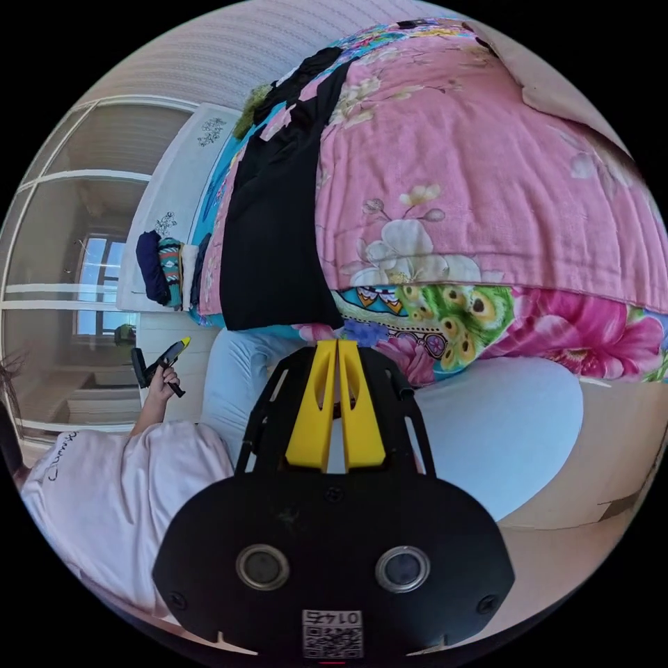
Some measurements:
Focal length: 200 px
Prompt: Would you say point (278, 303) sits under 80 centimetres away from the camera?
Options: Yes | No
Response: Yes

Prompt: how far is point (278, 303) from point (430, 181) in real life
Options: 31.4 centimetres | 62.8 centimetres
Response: 31.4 centimetres

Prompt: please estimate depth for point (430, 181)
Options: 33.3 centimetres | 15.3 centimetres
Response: 15.3 centimetres

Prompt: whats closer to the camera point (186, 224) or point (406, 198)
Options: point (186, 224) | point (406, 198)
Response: point (406, 198)

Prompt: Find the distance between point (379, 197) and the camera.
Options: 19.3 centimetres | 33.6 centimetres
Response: 19.3 centimetres

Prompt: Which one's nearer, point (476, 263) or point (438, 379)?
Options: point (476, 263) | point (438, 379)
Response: point (476, 263)

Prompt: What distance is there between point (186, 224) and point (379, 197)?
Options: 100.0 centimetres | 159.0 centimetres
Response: 159.0 centimetres

